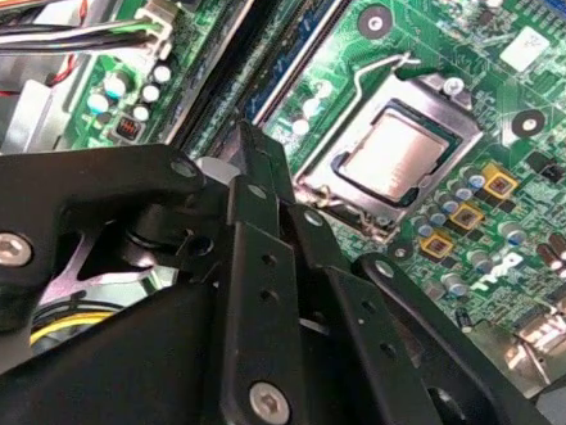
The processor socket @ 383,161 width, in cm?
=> 6.4 centimetres
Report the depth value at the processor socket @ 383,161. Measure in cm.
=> 20.1 centimetres
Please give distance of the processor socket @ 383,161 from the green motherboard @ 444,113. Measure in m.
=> 0.028 metres
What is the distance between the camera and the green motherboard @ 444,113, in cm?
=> 18.9 centimetres
